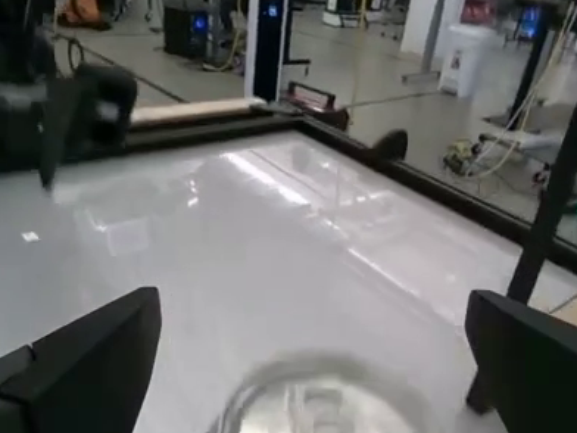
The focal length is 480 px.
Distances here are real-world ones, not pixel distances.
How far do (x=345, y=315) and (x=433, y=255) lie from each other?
135mm

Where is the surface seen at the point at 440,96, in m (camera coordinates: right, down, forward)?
(1.252, -0.988, 4.001)

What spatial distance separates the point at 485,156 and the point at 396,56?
1649 millimetres

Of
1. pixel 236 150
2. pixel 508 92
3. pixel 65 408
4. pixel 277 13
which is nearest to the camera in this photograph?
pixel 65 408

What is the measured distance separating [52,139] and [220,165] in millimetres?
273

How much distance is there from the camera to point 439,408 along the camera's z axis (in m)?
0.28

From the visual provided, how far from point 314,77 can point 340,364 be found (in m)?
3.85

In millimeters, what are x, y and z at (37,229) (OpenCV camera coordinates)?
(-211, 10, 391)

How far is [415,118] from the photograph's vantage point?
3.66 metres

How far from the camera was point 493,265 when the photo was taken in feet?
1.42

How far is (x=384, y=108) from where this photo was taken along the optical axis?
12.458 feet

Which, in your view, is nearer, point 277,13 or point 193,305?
point 193,305

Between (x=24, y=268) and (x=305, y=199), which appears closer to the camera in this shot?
(x=24, y=268)

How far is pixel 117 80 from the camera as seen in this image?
32.0cm

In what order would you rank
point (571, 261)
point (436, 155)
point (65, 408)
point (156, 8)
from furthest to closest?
point (156, 8) → point (436, 155) → point (571, 261) → point (65, 408)

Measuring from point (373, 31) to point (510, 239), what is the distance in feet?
14.72

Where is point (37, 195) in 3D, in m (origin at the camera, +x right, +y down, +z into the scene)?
(-0.237, -0.020, 0.441)

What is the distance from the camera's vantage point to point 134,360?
0.09 meters

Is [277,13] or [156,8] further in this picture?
[156,8]

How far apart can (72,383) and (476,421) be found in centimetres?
26.5

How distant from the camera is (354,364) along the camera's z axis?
0.30 metres

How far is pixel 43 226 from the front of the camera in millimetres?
397

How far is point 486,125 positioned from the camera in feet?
11.42
